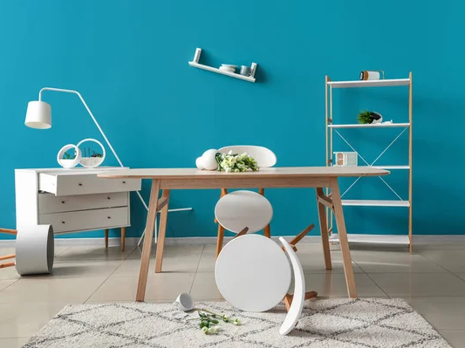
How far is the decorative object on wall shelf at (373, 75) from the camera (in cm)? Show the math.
Edge pixels: (359, 75), (384, 75)
Actual span ~ 18.3 cm
Span in pixels = 384 - 359 = 25 px
Focal length ~ 500 px
Distance from the camera = focal length * actual span / span in pixels = 500 * 18.3 / 25 = 366.0 cm
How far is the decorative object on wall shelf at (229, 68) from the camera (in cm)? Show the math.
Edge pixels: (219, 66), (236, 69)
Actual span ~ 13.0 cm
Span in pixels = sqrt((236 - 219)**2 + (69 - 66)**2) = 17 px
Distance from the camera = focal length * actual span / span in pixels = 500 * 13.0 / 17 = 382.4 cm
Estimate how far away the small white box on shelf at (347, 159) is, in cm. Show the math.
Edge pixels: (334, 159), (357, 158)
Actual span ~ 16.9 cm
Span in pixels = sqrt((357 - 334)**2 + (159 - 158)**2) = 23 px
Distance from the camera = focal length * actual span / span in pixels = 500 * 16.9 / 23 = 367.4 cm
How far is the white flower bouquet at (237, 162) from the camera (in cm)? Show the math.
Edge pixels: (216, 161), (256, 161)
Actual span ~ 19.4 cm
Span in pixels = 256 - 216 = 40 px
Distance from the camera = focal length * actual span / span in pixels = 500 * 19.4 / 40 = 242.5 cm
